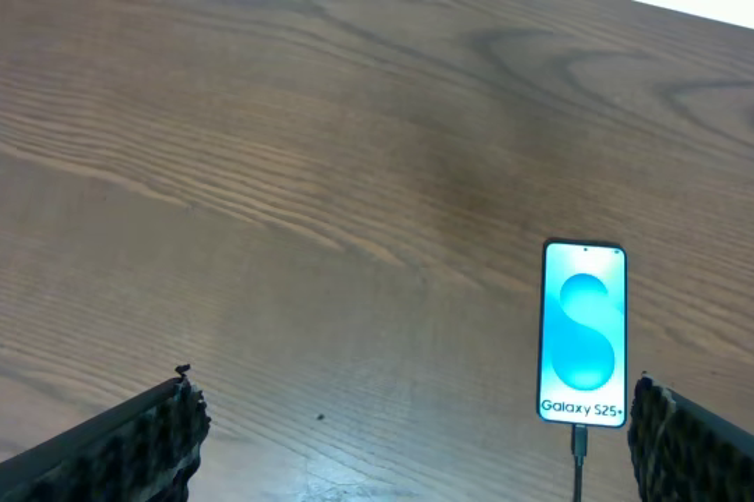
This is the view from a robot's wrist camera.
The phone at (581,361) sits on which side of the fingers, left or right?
right

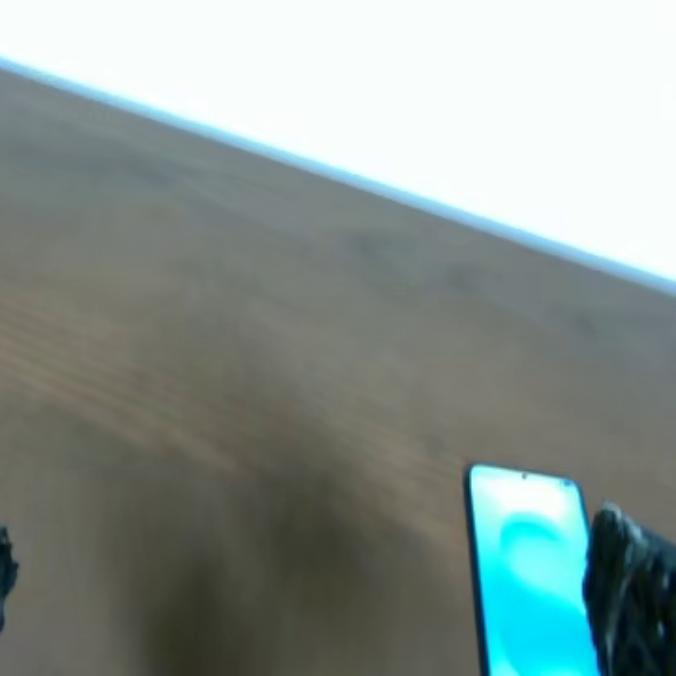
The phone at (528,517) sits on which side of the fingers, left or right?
right

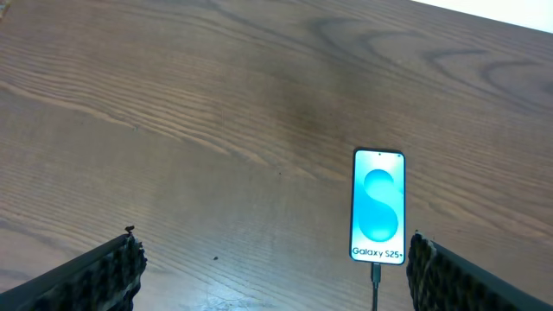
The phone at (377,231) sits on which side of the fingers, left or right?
right

